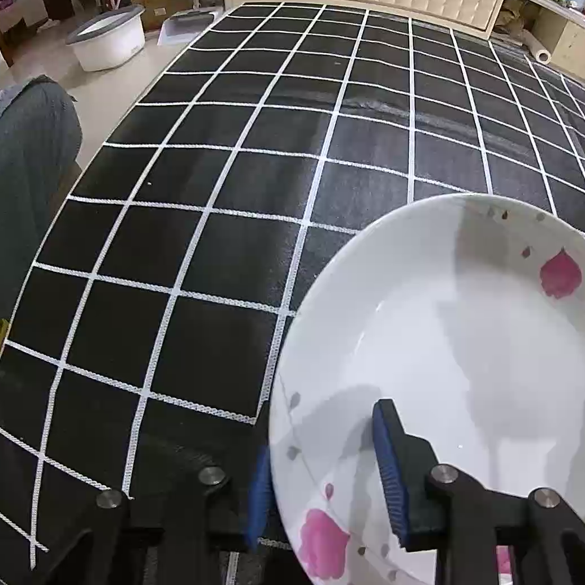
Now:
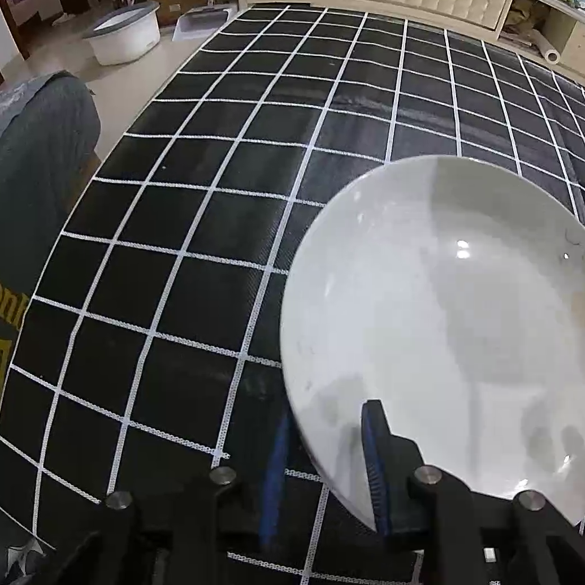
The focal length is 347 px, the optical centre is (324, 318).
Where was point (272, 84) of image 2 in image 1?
[271, 85]
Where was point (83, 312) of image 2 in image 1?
[63, 361]
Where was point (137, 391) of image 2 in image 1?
[133, 463]
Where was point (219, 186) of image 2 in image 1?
[216, 207]
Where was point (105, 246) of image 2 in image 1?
[84, 280]
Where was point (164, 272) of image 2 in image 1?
[156, 313]
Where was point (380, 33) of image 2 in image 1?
[384, 31]
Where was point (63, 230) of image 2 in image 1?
[35, 261]
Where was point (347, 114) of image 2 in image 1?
[360, 119]
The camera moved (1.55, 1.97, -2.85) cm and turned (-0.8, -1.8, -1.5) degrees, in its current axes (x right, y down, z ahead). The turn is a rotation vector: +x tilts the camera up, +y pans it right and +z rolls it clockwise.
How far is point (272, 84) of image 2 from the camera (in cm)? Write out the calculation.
Match in image 1: (271, 85)
Lens distortion: too large to triangulate
Estimated depth: about 23.1 cm
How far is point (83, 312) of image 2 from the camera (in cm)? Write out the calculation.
Match in image 1: (63, 361)
Lens distortion: too large to triangulate
Estimated depth: about 15.9 cm
